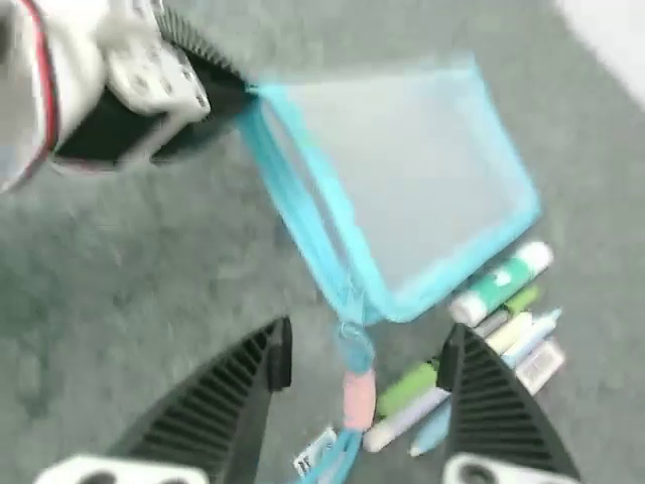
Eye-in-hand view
Tell me the distance from the camera to the spot at (22, 249).
[1] 240 mm [2] 442 mm
[1] 240 mm
Would the spot at (473, 279) be more than 430 mm from the camera in this shot?
[1] No [2] Yes
[1] No
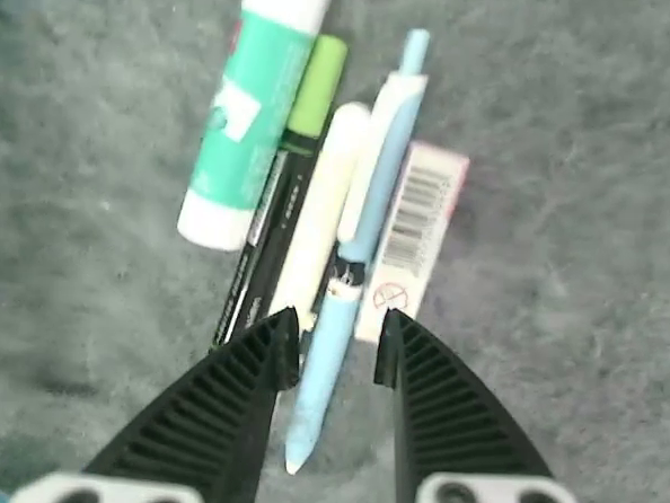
Tell me the distance from the camera to the barcoded eraser at (416, 236).
[1] 237 mm [2] 384 mm [3] 90 mm [4] 146 mm
[4] 146 mm
Would the spot at (126, 59) be more than 200 mm from the camera in this shot?
[1] Yes [2] No
[2] No
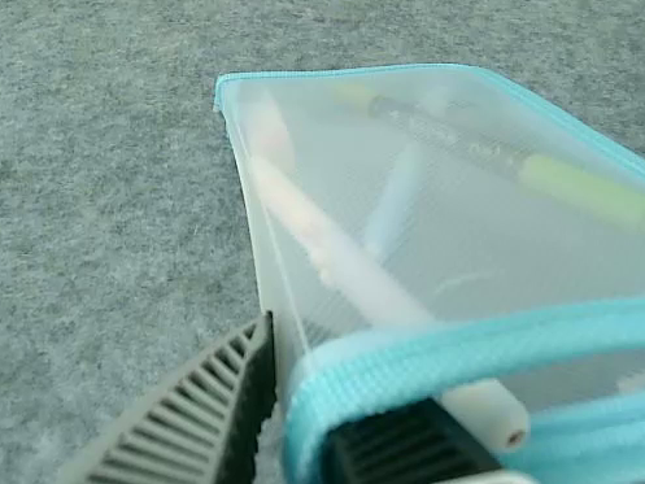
Tell me the distance from the camera to the pouch at (474, 222).
[1] 87 mm [2] 416 mm [3] 191 mm
[3] 191 mm
Would the green-tipped marker at (539, 162) be more than 400 mm from the camera in this shot?
[1] Yes [2] No
[2] No
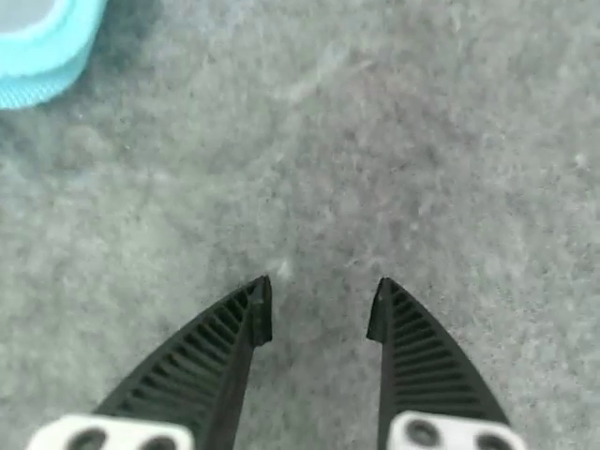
Tell me the distance from the camera to the pouch at (42, 46).
[1] 106 mm [2] 456 mm [3] 220 mm [4] 946 mm
[1] 106 mm
Would the spot at (480, 384) be more than 200 mm from the camera in this shot?
[1] No [2] Yes
[1] No
